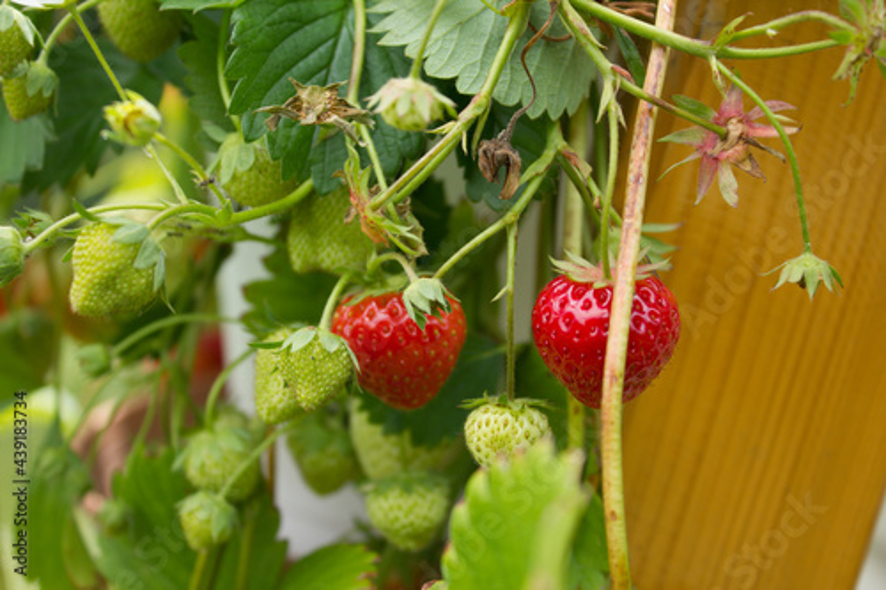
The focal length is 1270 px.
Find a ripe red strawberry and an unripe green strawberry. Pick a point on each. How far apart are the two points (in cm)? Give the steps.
Ripe red strawberry: pixel (590, 326), depth ≈ 25.2 cm
Unripe green strawberry: pixel (392, 449), depth ≈ 34.7 cm
Difference in the image plane ≈ 5.6 cm
Depth difference = 34.7 − 25.2 = 9.5 cm
Total distance = √(difference in the image plane² + depth difference²) = √(5.6² + 9.5²) = 11.0 cm
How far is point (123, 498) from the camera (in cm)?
36.1
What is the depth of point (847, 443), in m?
0.31
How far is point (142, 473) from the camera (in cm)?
35.9
